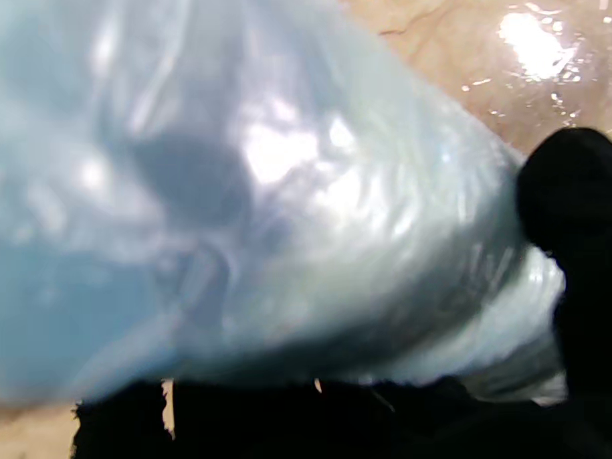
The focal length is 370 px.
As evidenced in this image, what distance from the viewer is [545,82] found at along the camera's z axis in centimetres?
20.0

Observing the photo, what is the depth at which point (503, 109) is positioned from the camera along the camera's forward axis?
0.194m

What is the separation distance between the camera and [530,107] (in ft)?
0.669

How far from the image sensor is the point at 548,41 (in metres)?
0.183

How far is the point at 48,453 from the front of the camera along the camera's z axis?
6.12 inches

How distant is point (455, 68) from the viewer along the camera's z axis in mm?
159

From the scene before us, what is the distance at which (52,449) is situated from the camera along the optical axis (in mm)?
155

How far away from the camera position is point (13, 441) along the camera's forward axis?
0.141 m

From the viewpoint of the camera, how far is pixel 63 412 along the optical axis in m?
0.146
